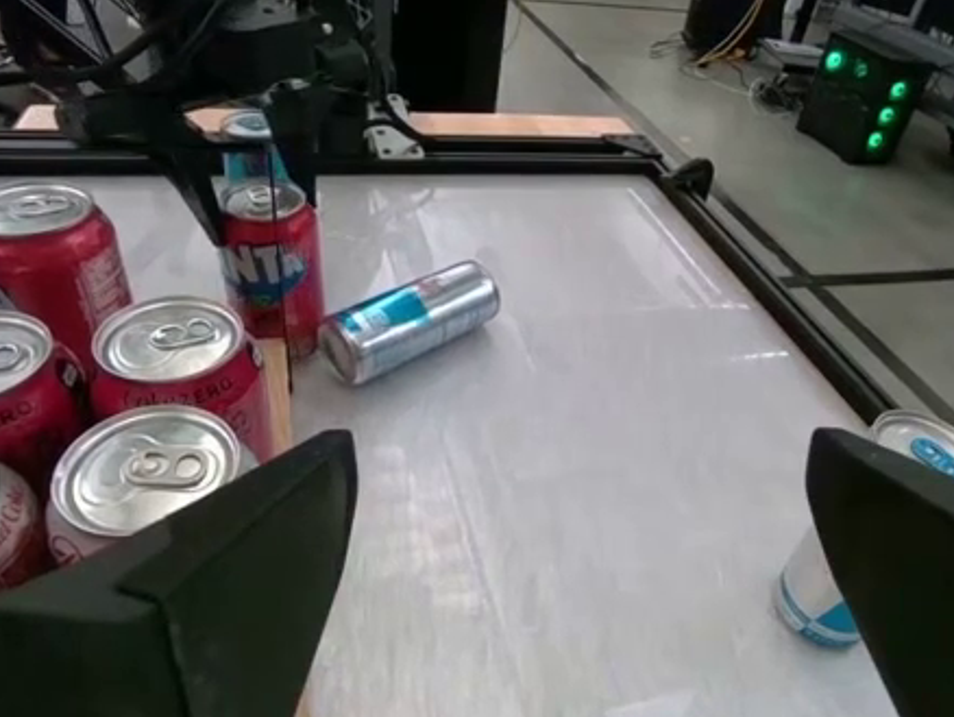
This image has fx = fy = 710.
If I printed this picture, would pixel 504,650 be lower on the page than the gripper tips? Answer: yes
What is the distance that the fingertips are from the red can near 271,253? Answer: 38 centimetres
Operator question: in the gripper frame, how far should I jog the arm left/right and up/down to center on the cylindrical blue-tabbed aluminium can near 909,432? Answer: 18 centimetres right, 10 centimetres down
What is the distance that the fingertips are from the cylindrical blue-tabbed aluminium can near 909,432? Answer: 29 centimetres
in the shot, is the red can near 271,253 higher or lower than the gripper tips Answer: higher
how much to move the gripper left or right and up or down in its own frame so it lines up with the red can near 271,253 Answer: 16 centimetres left, 4 centimetres down
